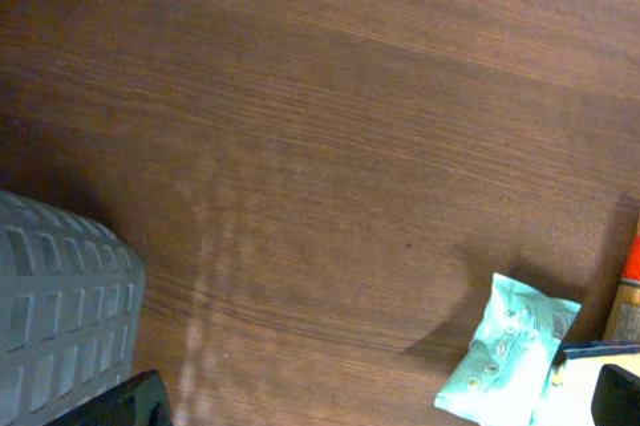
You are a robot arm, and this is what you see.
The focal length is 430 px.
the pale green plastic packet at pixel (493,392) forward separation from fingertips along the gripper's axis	0.18 m.
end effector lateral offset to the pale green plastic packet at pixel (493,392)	Right 0.08 m.
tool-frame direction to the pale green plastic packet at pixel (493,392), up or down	Down.
